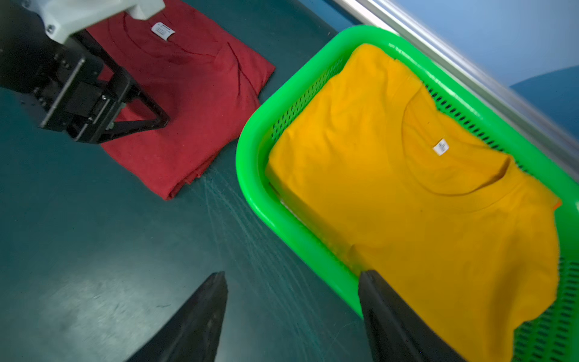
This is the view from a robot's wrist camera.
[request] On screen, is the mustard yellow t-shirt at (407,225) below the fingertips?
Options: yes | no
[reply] no
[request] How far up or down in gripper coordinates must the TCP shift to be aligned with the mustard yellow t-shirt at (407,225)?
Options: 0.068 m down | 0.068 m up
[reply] 0.068 m down
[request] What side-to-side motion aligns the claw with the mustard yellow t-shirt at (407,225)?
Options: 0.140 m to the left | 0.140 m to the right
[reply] 0.140 m to the right
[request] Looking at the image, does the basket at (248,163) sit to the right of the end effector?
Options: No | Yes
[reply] No
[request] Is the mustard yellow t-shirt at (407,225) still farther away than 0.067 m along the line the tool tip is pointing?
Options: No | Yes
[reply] Yes
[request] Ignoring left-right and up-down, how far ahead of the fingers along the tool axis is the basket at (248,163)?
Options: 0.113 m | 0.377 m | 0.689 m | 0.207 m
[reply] 0.113 m
